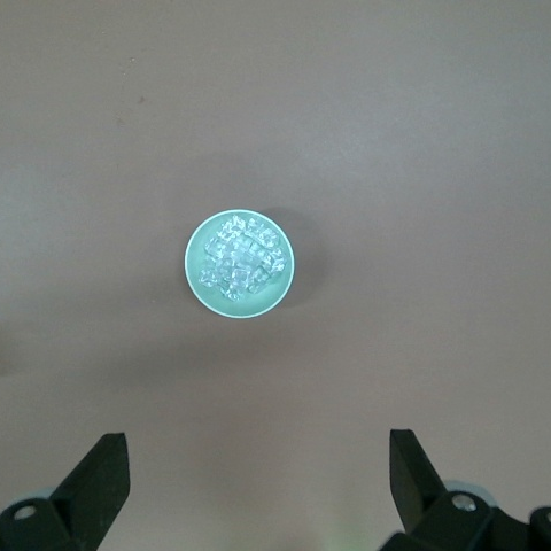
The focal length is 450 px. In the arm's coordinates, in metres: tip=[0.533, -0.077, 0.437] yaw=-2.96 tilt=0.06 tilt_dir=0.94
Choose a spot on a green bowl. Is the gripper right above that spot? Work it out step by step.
Green bowl: pixel (254, 304)
Where the gripper would land: (290, 276)
Error right in the image ≈ -0.046 m
Error up in the image ≈ -0.037 m
Image right, in the arm's axes = (cos(yaw), sin(yaw)) = (cos(-2.96), sin(-2.96)) = (-0.984, -0.181)
Image up, in the arm's axes = (-sin(yaw), cos(yaw)) = (0.181, -0.984)
Move = error right · image right + error up · image up = -0.046 · (-0.984, -0.181) + (-0.037) · (0.181, -0.984) = (0.039, 0.045) m
Target = tip + move = (0.533, -0.077) + (0.039, 0.045) = (0.572, -0.032) m
Length of the move = √(0.039² + 0.045²) = 0.060 m
Lined up (within 0.02 m)? 0.060 ≥ 0.02, so no
